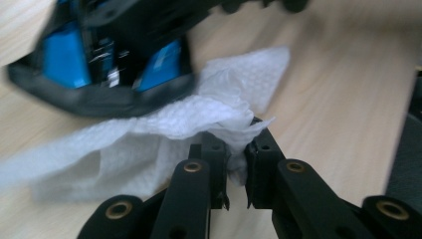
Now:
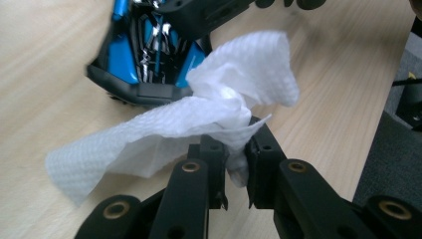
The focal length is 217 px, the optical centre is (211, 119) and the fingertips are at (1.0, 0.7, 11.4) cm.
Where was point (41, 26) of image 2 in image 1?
out of view
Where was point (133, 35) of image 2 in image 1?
[85, 26]
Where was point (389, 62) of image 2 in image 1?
[409, 52]
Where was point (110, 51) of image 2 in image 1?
[49, 46]
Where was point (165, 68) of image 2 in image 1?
[126, 65]
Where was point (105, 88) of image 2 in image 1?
[33, 95]
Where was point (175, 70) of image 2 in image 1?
[139, 69]
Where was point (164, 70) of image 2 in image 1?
[123, 68]
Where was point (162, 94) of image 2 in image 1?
[117, 99]
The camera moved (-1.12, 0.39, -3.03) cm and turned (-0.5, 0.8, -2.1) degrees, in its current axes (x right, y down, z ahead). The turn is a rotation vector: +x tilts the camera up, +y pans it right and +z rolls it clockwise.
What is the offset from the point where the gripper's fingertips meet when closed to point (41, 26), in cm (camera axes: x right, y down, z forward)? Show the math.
Match in image 1: out of view, so can't triangulate
Depth by eye ≈ 14.4 cm
Right of the camera ≈ -11.4 cm
Down from the camera ≈ -6.3 cm
From the fingertips = (right, down, depth) - fingertips = (-11.4, -6.3, 14.4) - (1.0, 0.7, 11.4) = (-12.4, -7.0, 3.0) cm
Between the fingers? no
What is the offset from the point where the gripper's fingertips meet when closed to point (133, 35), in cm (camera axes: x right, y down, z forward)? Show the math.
Match in image 1: (85, 26)
Lens distortion: small
Without the rotation = (85, 26) rotated by (0.5, -0.8, 2.1) degrees = (84, 18)
Shift in x = 84 - 133 = -49 px
Pixels from centre = 84 - 211 = -127 px
Depth = (focal length * move right - pixels from centre * move ahead) / shift = (217 * (-1.12) - (-127) * (-3.03)) / (-49) = (-243.04 - 384.81) / (-49) = -627.85 / (-49) = 12.8 cm
Right of the camera = (x - centre x) * depth / focal length = (133 - 211) * 12.8 / 217 = -4.6 cm
Down from the camera = (y - centre y) * depth / focal length = (35 - 119) * 12.8 / 217 = -5.0 cm
From the fingertips = (right, down, depth) - fingertips = (-4.6, -5.0, 12.8) - (1.0, 0.7, 11.4) = (-5.6, -5.7, 1.4) cm
Between the fingers? no
